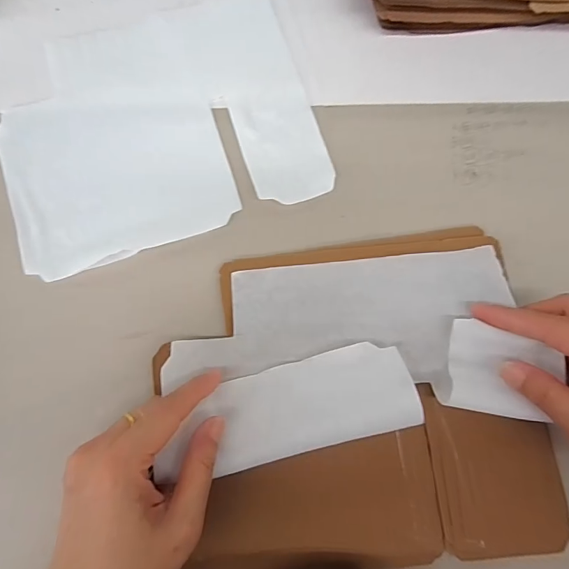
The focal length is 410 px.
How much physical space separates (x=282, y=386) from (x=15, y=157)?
25.7 cm

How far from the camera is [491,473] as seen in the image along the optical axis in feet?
0.911

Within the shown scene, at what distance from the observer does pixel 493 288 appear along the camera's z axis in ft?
0.935

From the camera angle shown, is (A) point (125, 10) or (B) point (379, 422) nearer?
(B) point (379, 422)

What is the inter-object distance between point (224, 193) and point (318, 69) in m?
0.123

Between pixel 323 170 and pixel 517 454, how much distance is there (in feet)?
0.736

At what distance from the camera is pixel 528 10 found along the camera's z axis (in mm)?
299

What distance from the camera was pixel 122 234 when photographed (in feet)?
0.946

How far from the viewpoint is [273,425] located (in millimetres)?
251

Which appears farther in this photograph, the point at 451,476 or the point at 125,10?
the point at 125,10

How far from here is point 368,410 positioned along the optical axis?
25.5 centimetres

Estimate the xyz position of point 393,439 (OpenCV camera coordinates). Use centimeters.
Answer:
(6.9, 10.0, 28.0)

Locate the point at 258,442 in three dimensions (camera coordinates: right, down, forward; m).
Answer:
(-0.017, 0.094, 0.249)

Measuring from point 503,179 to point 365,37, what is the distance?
0.151 meters

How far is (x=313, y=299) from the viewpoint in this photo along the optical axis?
28.1 cm

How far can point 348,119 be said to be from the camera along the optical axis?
307mm

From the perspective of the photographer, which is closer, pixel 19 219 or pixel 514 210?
pixel 19 219

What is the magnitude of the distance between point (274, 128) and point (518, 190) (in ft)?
0.601

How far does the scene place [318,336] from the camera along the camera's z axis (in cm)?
27.9

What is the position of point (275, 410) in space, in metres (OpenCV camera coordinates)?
(-0.007, 0.076, 0.253)

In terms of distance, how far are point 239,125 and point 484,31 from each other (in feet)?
0.682
